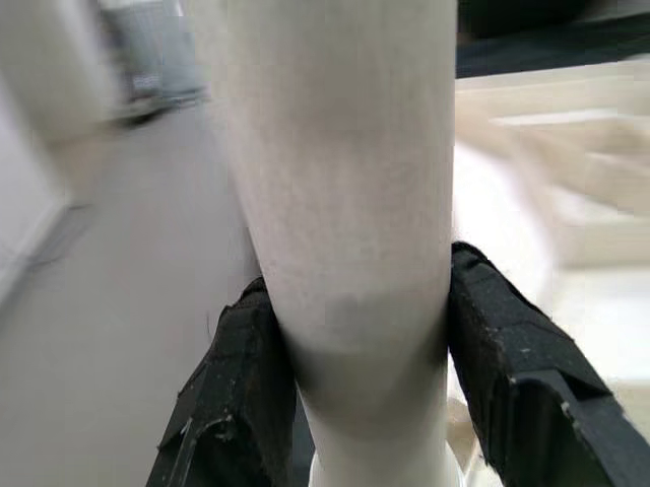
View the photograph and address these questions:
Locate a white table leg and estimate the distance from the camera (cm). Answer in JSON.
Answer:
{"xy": [341, 172], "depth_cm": 5.5}

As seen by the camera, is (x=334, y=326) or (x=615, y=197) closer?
(x=334, y=326)

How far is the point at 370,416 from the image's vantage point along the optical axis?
7.8cm

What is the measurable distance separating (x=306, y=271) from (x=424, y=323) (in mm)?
24

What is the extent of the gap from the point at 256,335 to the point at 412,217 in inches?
1.29

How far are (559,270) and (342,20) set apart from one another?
0.225 metres

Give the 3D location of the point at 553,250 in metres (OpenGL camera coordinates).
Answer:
(0.133, -0.008, -0.243)

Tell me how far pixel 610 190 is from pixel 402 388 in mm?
287

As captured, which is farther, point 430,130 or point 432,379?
point 432,379

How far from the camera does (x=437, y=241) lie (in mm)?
66

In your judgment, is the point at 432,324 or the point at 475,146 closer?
the point at 432,324

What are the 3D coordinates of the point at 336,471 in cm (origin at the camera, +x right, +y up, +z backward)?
(0.2, -5.3, -9.3)

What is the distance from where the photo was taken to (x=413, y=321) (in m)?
0.069

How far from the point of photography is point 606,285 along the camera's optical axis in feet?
0.709

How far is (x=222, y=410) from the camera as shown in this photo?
0.058m

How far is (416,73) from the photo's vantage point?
0.054 metres

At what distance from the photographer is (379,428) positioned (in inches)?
3.15

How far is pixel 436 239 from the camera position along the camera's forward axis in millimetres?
65
